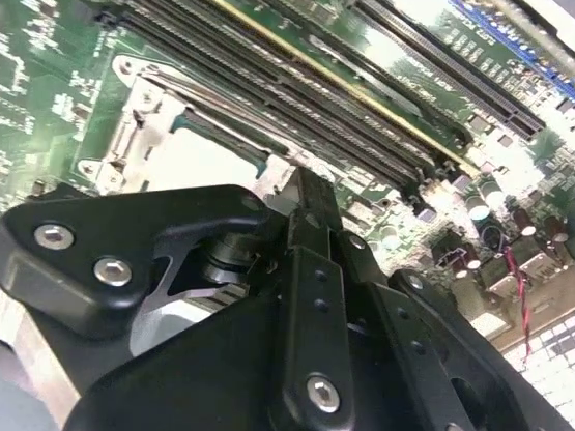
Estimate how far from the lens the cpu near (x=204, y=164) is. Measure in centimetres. It's roughly 17.8 cm from the lens.
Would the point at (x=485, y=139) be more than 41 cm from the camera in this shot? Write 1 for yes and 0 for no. 0
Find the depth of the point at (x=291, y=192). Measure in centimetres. Looks like 15.3 cm.
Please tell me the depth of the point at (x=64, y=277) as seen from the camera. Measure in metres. The camera is 0.065 m from the point at (x=64, y=277).
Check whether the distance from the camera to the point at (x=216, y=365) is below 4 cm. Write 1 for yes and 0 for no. 0
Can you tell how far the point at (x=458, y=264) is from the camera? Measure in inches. It's roughly 8.1 in from the lens.
